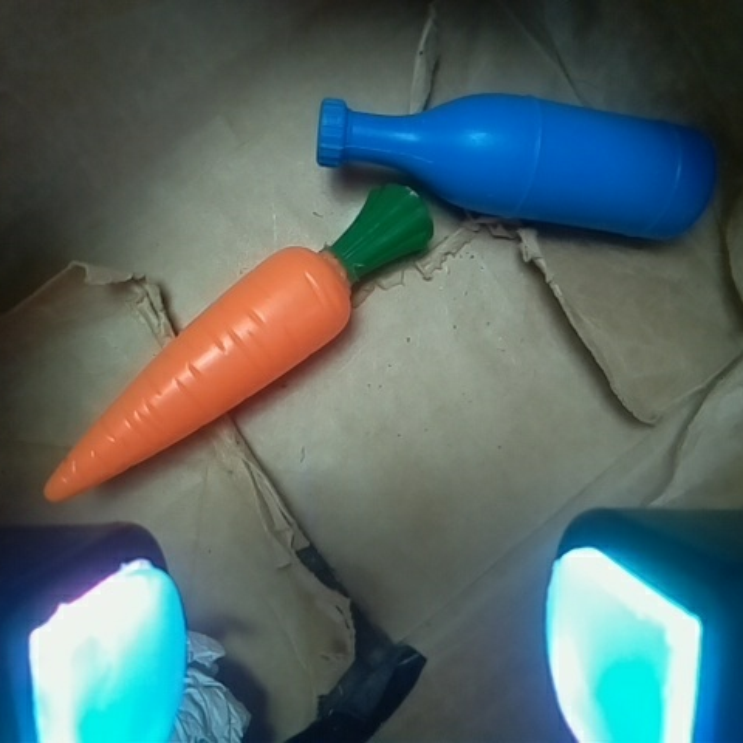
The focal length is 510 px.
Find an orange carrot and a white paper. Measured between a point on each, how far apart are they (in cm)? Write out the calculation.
Orange carrot: pixel (225, 364), depth ≈ 13.2 cm
White paper: pixel (205, 698), depth ≈ 12.3 cm
Gap in the image plane ≈ 8.3 cm
Depth gap = 13.2 − 12.3 = 0.9 cm
Total distance = √(gap in the image plane² + depth gap²) = √(8.3² + 0.9²) = 8.3 cm
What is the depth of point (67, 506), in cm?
14.9
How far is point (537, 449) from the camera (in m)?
0.159
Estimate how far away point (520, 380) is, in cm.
16.1
